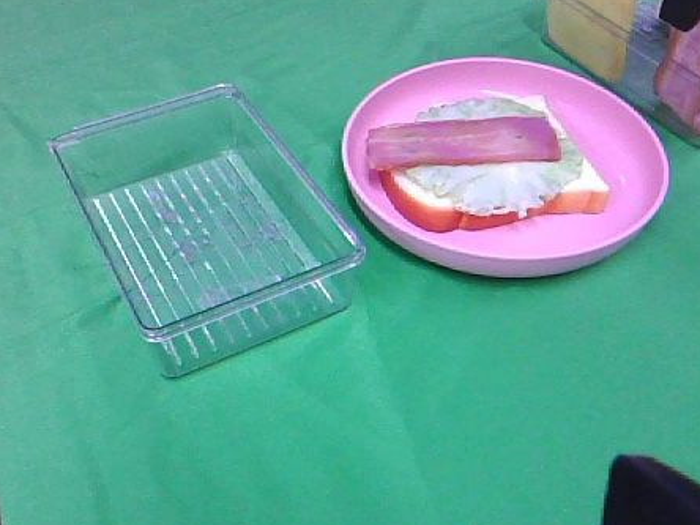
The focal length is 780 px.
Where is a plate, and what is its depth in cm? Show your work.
Position in the image: (538, 246)
Edge pixels: (344, 167), (667, 167)
Apparent size = 667 - 344 = 323 px
Physical size ≈ 20.8 cm
Distance from the camera = focal length × physical size / apparent size = 780 × 20.8 / 323 = 50.2 cm
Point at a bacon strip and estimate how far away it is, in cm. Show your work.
Position in the image: (498, 139)
Edge pixels: (367, 147), (557, 136)
Apparent size = √((557 - 367)² + (147 - 136)²) = 190 px
Physical size ≈ 12.7 cm
Distance from the camera = focal length × physical size / apparent size = 780 × 12.7 / 190 = 52.1 cm
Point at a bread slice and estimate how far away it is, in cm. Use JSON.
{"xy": [432, 212], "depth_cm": 49.7}
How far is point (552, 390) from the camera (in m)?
0.43
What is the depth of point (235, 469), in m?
0.40
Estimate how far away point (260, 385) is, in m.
0.43
